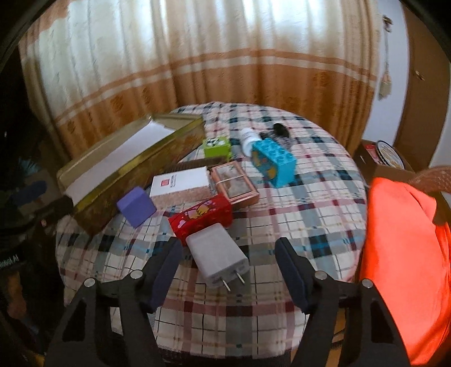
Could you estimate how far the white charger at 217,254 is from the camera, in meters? About 0.137m
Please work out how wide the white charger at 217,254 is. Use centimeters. About 3.8cm
